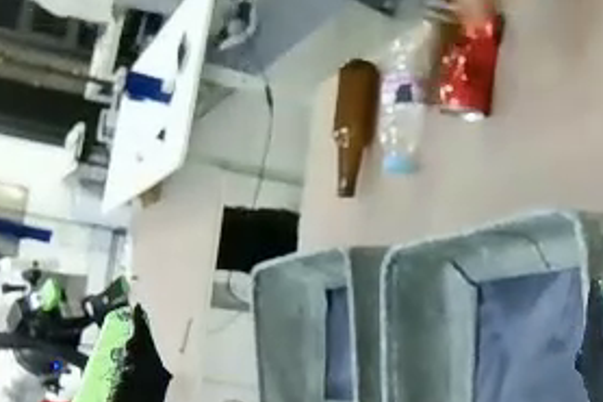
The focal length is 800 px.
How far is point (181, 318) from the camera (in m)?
2.12
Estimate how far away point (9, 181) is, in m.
5.54
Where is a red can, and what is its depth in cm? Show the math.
Location: (467, 70)
Endpoints: (442, 62), (495, 70)
Size in the image = sqrt((495 - 442)^2 + (70 - 62)^2) = 54 px
Actual size ≈ 5.9 cm
Depth = focal length * actual size / size in the image = 800 * 5.9 / 54 = 87.4 cm
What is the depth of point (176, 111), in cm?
201.9
